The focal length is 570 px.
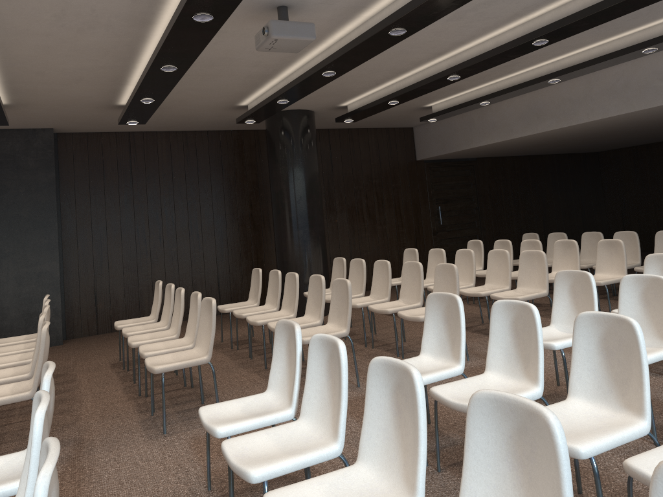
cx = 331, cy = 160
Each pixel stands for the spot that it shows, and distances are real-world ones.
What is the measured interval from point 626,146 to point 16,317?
12677 mm

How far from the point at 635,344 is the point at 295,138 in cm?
653

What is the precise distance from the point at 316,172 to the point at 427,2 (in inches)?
197

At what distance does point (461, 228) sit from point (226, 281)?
516 cm

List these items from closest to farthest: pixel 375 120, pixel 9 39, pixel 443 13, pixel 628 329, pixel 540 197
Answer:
pixel 628 329 → pixel 443 13 → pixel 9 39 → pixel 375 120 → pixel 540 197

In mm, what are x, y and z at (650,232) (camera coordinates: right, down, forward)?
(7289, 1641, 12971)

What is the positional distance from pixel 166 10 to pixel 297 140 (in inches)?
176

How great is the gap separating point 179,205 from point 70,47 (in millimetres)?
4834

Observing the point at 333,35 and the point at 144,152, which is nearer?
the point at 333,35

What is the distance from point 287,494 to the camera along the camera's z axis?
2089 mm

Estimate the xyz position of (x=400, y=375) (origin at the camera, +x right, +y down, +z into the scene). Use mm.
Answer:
(263, 820, 2167)

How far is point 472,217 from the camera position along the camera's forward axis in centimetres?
1218

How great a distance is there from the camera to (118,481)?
3437 mm

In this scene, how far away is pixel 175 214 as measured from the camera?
9.44 meters

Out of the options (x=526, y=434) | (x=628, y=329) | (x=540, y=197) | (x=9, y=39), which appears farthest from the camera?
(x=540, y=197)

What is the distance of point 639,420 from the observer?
2442 mm

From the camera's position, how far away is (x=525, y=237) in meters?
9.55

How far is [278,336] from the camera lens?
11.1 feet

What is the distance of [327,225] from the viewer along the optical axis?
1064 cm

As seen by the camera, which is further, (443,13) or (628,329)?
(443,13)

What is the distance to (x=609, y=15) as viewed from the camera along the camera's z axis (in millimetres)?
4738

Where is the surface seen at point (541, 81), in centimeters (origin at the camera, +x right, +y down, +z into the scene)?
(267, -101, 720)

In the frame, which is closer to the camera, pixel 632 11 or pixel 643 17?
pixel 632 11
